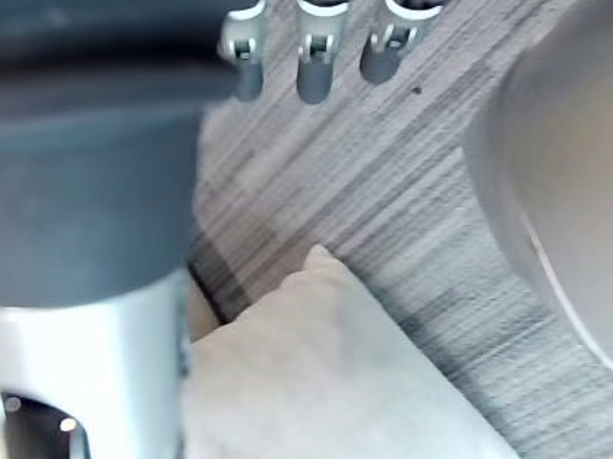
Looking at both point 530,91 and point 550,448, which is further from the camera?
point 550,448

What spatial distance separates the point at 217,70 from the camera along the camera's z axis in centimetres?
6.8

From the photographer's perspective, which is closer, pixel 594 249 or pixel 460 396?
pixel 594 249

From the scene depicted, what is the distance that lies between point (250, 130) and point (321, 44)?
1.882 ft

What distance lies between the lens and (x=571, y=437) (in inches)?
22.83

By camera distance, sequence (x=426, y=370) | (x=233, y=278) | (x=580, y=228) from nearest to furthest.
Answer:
(x=580, y=228)
(x=426, y=370)
(x=233, y=278)

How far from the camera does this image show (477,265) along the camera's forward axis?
0.60 m

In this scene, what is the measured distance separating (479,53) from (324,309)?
37.9cm

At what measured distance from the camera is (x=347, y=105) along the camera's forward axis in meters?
0.65

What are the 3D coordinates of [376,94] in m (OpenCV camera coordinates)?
(0.099, -0.194, 0.634)

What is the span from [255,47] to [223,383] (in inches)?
14.89

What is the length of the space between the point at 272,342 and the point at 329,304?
4.21 inches

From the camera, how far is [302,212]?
0.70m

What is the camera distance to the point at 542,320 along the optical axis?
581 millimetres

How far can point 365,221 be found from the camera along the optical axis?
658 mm

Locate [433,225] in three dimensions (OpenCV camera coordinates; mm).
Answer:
(168, -7, 620)

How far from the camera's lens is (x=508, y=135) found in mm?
114
